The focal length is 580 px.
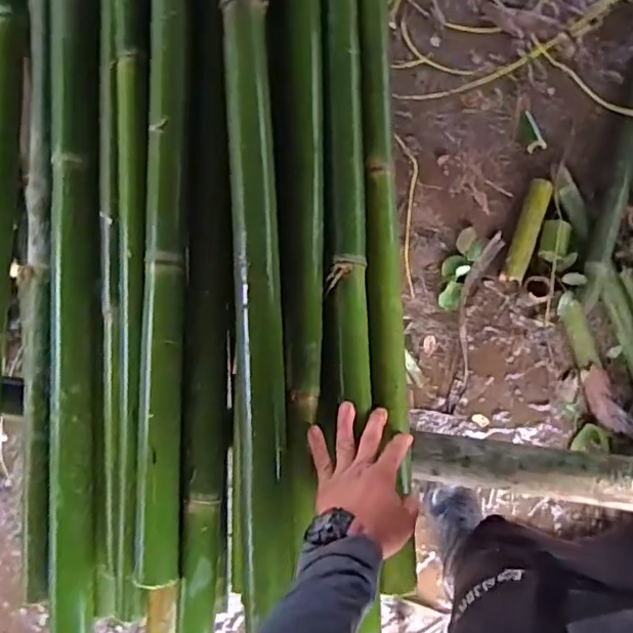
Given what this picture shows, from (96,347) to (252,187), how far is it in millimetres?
278

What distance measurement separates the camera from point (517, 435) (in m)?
1.259

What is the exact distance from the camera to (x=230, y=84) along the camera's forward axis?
2.212ft

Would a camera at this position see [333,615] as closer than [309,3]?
Yes

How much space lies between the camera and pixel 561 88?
4.213 ft

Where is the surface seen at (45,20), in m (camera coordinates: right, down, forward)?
(-0.361, -0.394, 0.775)

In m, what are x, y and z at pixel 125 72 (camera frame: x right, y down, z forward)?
(-0.236, -0.302, 0.719)

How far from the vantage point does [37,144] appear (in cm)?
78.1

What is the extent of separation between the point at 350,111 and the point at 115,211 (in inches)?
12.41

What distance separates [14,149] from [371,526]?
69.1 centimetres

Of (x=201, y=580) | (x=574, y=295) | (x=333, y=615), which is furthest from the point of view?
(x=574, y=295)

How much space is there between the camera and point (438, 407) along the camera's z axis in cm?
127.5

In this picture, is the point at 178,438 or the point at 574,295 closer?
the point at 178,438

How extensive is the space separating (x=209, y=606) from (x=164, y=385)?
0.254 meters

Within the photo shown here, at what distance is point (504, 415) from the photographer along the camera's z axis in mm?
1266

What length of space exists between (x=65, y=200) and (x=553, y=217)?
96.6 centimetres

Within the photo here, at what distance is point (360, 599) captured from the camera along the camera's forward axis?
1.663 ft

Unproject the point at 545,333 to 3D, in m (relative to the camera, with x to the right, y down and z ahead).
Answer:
(0.495, 0.037, 1.256)

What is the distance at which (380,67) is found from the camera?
0.730m

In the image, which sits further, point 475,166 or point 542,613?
point 475,166

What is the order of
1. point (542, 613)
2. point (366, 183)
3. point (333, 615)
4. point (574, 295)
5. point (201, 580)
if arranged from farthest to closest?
1. point (574, 295)
2. point (366, 183)
3. point (201, 580)
4. point (333, 615)
5. point (542, 613)

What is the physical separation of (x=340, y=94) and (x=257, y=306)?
0.947ft

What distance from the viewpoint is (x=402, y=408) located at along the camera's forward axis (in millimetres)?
690
